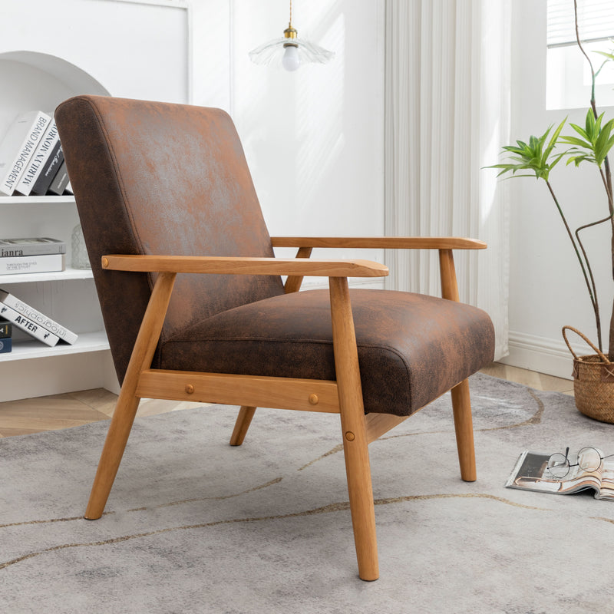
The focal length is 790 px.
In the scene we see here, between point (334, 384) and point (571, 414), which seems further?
point (571, 414)

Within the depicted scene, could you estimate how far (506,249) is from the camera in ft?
10.2

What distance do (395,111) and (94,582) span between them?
99.1 inches

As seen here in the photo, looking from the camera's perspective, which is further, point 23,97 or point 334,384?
point 23,97

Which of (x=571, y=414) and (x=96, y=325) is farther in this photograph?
(x=96, y=325)

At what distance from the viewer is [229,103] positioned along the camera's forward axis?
2.97 metres

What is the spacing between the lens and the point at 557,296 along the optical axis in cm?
306

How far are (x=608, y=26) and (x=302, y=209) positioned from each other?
52.1 inches

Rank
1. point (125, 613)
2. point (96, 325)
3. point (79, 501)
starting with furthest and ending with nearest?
point (96, 325) > point (79, 501) > point (125, 613)

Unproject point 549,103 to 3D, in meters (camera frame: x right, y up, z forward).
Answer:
(0.94, 0.79, 3.05)

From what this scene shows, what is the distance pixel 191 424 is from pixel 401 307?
1.02 m

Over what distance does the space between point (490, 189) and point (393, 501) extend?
1.64m

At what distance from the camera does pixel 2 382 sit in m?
2.70

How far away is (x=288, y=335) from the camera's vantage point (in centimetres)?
148

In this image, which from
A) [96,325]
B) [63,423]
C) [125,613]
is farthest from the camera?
[96,325]

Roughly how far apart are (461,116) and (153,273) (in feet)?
6.15

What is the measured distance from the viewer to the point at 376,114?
343 centimetres

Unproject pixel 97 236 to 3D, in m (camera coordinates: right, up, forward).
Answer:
(-0.44, 0.15, 1.66)

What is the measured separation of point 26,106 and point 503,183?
70.1 inches

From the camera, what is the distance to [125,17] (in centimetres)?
264

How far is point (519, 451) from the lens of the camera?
212 cm

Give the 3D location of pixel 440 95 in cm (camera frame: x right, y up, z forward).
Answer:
(54, 86, 320)

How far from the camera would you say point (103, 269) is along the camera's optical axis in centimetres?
167
